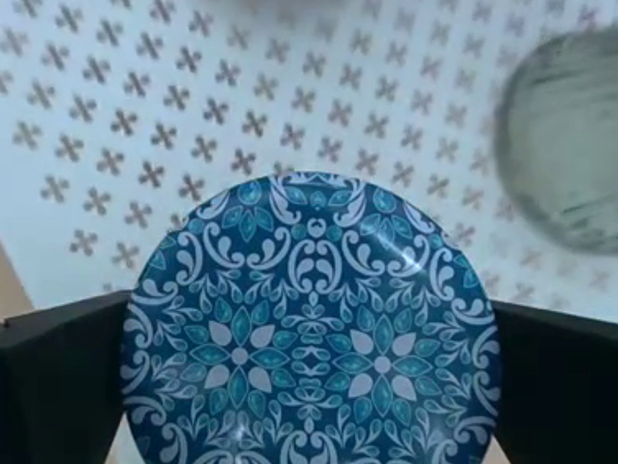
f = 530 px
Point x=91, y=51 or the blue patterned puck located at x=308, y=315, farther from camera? point x=91, y=51
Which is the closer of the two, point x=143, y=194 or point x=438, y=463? point x=438, y=463
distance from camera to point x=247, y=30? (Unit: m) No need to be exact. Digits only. 0.15
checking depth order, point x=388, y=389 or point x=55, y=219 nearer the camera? point x=388, y=389
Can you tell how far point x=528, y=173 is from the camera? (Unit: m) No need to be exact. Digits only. 0.17
